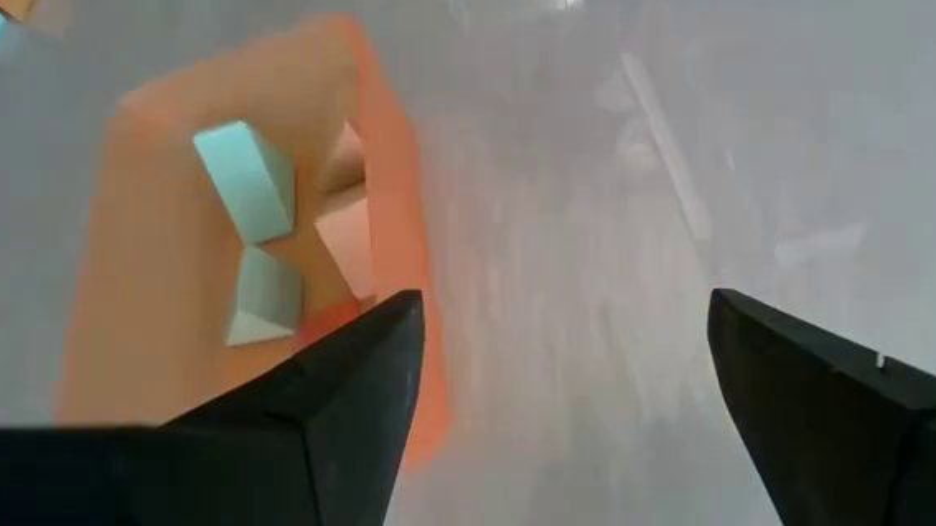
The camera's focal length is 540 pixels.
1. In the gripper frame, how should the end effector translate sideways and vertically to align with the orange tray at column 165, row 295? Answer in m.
left 0.162 m, down 0.054 m
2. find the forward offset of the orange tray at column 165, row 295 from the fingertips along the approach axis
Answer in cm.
about 11.5 cm
